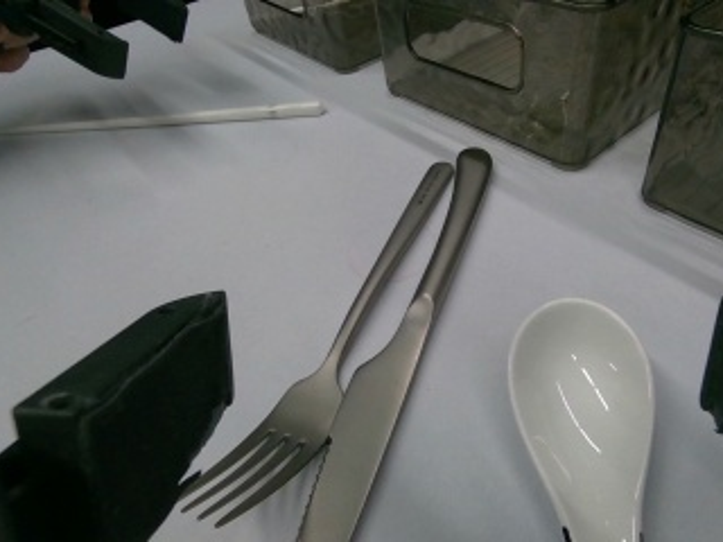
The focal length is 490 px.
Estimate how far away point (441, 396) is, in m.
0.16
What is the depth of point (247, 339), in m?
0.19
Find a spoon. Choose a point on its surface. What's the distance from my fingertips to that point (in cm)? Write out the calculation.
Where the fingertips would meet: pixel (453, 299), depth ≈ 11.2 cm
Spoon: pixel (586, 407), depth ≈ 14.5 cm
Ahead = object depth - fingertip depth = 14.5 - 11.2 = 3.3 cm
Right of the fingertips ≈ 4.2 cm
Down from the fingertips ≈ 3.4 cm
Distance = √(ahead² + right² + down²) = √(3.3² + 4.2² + 3.4²) = 6.3 cm
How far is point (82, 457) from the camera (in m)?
0.06
